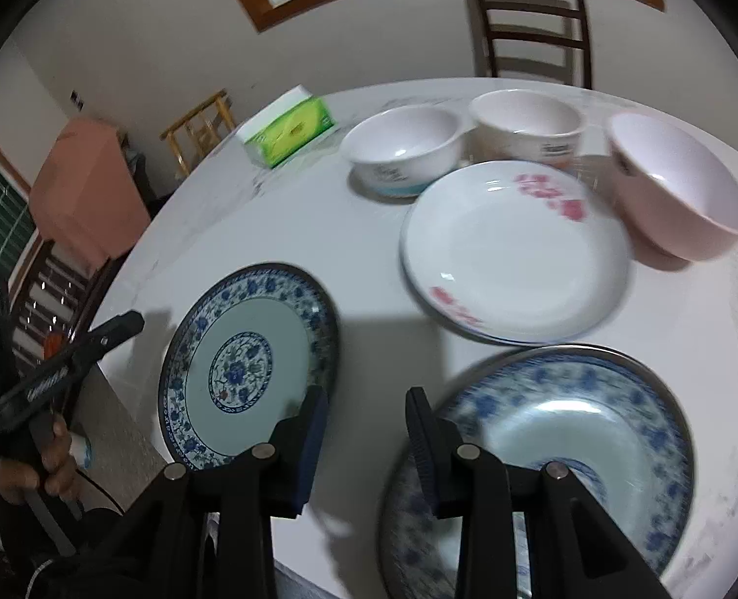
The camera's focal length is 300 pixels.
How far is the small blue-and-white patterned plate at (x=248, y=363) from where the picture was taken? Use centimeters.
around 22.5 cm

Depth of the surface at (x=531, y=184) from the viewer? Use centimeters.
around 21.9 cm

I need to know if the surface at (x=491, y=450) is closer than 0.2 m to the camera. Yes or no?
yes

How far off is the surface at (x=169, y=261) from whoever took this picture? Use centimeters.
around 39.1 cm

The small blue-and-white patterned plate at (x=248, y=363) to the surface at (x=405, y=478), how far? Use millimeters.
around 153 mm

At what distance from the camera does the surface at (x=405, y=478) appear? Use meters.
around 0.136 m

